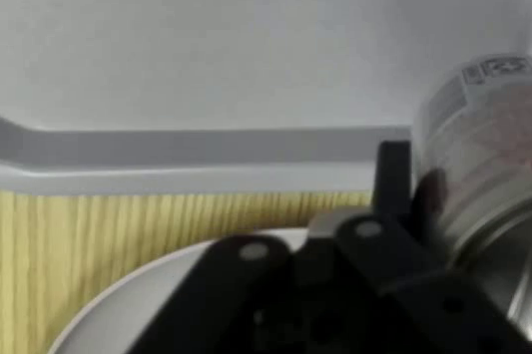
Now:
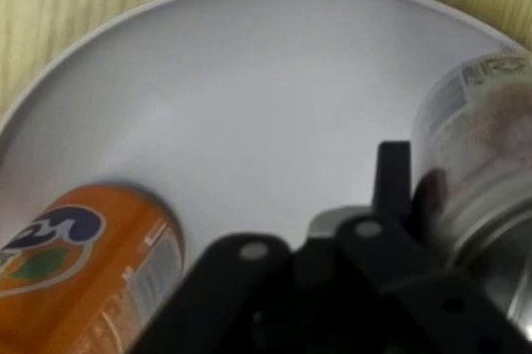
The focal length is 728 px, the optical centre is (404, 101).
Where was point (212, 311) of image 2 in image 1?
on the gripper
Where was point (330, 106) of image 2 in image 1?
hidden
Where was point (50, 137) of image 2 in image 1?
out of view
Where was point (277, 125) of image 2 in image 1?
hidden
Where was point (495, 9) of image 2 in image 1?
hidden
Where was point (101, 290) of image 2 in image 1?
out of view
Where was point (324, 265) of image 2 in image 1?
on the gripper
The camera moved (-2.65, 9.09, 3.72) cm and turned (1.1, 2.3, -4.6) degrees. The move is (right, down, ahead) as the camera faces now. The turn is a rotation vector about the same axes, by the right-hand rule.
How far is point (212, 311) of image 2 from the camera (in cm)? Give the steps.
Match in image 1: it moves with the camera, so can't triangulate
Depth by eye: about 10.1 cm
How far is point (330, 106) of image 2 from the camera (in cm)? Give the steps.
Match in image 1: hidden, so can't triangulate
Depth by eye: about 26.8 cm
